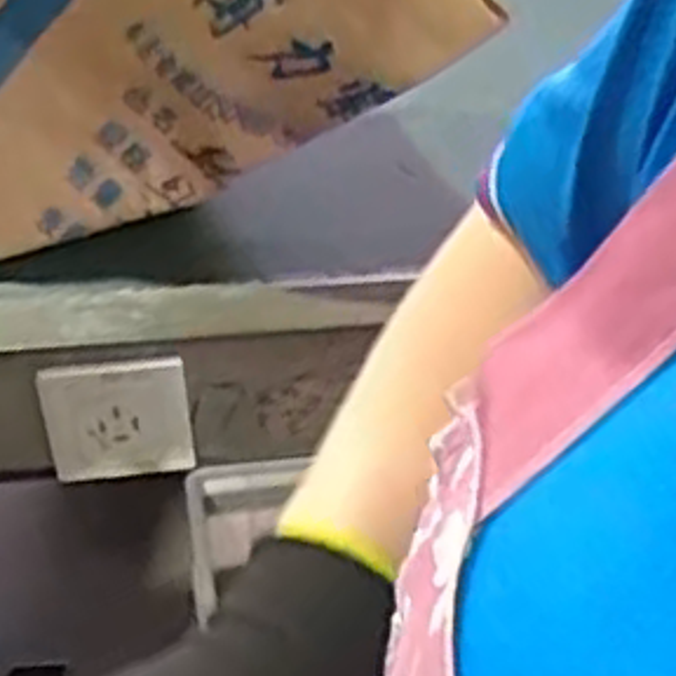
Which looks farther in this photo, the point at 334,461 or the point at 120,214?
the point at 120,214

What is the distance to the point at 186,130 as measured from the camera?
0.891 metres

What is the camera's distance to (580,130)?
379mm

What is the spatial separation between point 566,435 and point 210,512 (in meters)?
1.503

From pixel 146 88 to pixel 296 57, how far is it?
0.356 feet

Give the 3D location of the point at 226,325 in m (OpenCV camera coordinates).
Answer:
(-0.069, -0.008, 0.833)

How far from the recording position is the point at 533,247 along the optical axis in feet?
1.390

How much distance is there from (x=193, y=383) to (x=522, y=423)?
609 mm

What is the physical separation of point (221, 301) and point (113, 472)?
13.2 cm

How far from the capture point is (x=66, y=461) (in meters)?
0.853

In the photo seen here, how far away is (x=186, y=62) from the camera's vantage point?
0.853 m

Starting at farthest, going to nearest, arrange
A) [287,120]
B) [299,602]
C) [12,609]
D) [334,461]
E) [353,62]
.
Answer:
1. [12,609]
2. [287,120]
3. [353,62]
4. [334,461]
5. [299,602]

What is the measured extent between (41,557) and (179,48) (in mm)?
1262

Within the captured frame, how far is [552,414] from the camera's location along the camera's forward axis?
0.241 m

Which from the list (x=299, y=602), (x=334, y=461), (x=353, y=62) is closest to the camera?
(x=299, y=602)

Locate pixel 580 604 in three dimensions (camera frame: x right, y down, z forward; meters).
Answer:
(0.040, 0.043, 0.217)

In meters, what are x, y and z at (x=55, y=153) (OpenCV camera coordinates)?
(-0.184, -0.119, 0.886)

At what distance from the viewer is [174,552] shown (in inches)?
81.92

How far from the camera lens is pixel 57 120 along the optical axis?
877 millimetres

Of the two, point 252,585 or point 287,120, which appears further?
point 287,120

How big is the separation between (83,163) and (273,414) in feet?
0.678

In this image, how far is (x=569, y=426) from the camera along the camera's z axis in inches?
9.36
